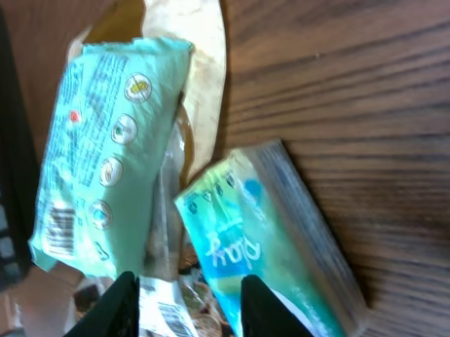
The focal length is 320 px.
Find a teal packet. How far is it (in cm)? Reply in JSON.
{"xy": [252, 218], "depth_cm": 11.2}
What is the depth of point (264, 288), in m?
0.081
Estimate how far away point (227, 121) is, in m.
0.147
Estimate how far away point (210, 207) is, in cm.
12.6
